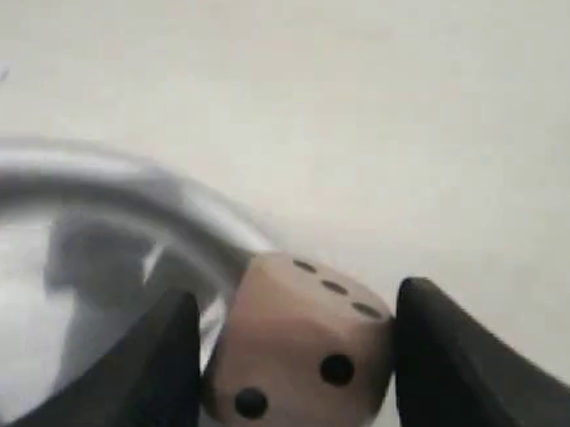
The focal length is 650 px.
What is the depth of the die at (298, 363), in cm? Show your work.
True size ≈ 2.9 cm
Opposite edges: (221, 334), (384, 397)
Apparent size = √((384 − 221)² + (397 − 334)²) = 175 px
Distance from the camera = focal length × true size / apparent size = 650 × 2.9 / 175 = 10.8 cm
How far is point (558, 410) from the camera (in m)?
0.07
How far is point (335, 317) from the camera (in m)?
0.11
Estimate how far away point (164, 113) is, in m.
0.21
